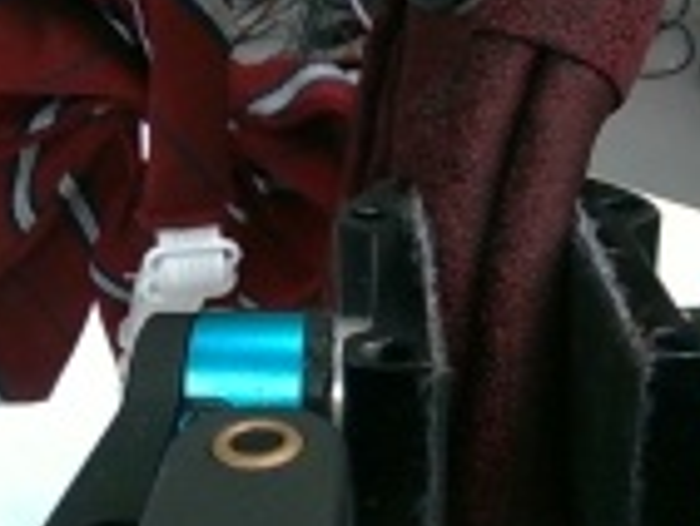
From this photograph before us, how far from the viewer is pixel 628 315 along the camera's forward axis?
8.1cm

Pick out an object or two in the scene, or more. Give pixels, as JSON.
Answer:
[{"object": "dark red tie", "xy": [568, 136]}]

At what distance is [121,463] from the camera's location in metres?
0.078

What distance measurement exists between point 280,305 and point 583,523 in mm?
107

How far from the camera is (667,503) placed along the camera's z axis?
79 millimetres

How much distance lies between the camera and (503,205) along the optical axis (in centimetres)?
9.2

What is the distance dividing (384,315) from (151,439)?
0.020m

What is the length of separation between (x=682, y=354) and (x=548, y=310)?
0.017 m

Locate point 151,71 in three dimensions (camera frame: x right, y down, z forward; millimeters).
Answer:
(-29, -28, 158)

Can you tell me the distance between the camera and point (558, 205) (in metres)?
0.092

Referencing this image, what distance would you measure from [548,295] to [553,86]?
0.058 ft

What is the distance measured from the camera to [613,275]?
3.42 inches

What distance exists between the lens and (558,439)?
0.092m

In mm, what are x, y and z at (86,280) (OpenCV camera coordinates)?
(-53, 3, 222)

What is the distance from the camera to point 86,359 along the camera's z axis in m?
0.322
